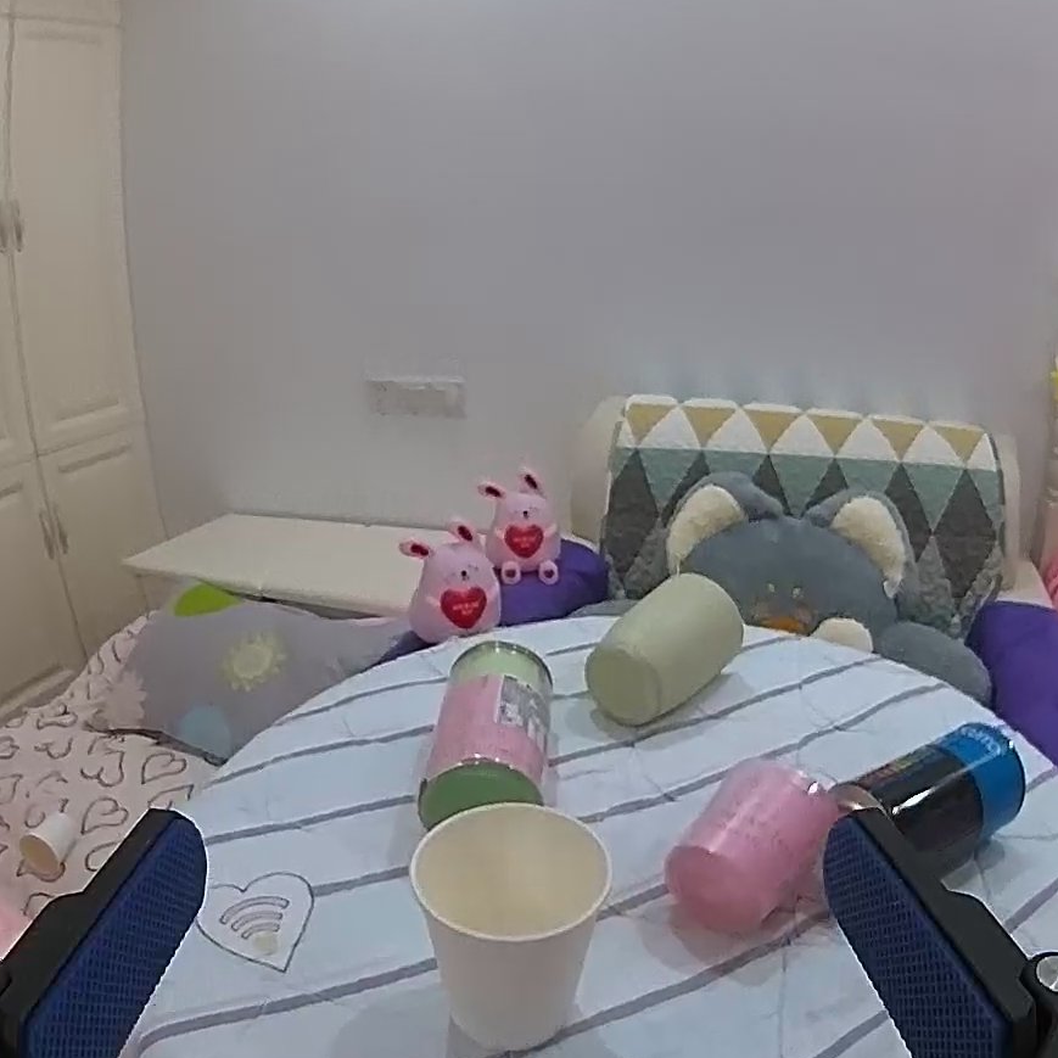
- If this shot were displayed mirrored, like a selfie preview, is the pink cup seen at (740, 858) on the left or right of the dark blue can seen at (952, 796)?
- Right.
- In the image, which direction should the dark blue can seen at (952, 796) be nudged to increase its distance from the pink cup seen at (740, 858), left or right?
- Right.
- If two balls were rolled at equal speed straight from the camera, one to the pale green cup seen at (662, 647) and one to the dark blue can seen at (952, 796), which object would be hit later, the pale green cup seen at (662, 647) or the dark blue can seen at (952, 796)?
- The pale green cup.
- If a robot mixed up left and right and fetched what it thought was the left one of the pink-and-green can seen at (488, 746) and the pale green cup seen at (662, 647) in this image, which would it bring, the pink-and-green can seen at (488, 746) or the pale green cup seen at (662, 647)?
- The pale green cup.
